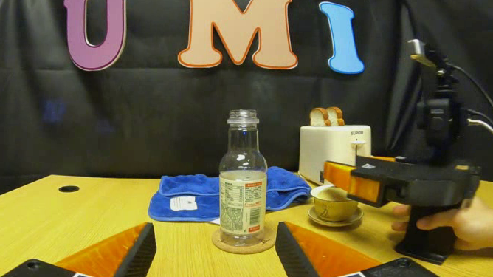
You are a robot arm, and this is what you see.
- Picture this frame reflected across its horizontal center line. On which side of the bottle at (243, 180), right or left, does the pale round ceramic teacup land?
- Right
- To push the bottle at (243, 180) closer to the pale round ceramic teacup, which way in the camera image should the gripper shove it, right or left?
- Right
